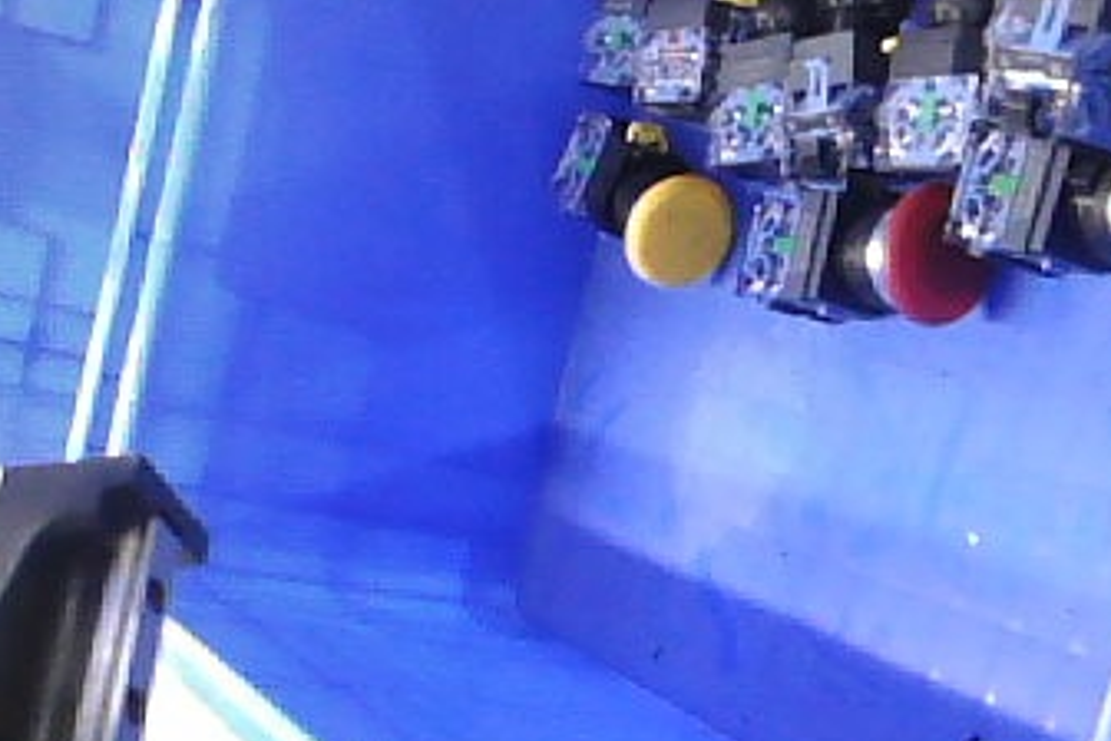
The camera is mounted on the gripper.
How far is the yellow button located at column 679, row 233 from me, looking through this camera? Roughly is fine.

~54 centimetres.

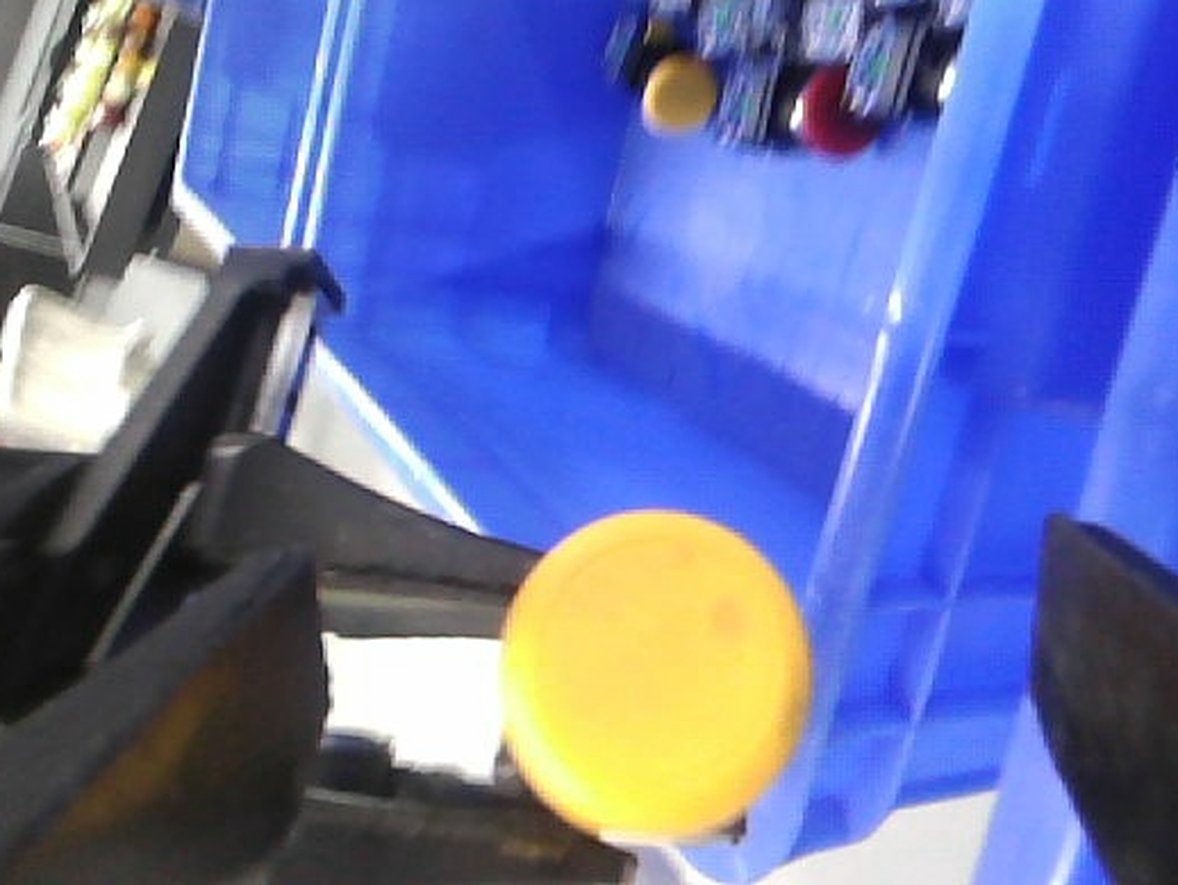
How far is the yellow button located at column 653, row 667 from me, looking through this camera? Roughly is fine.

~14 centimetres.

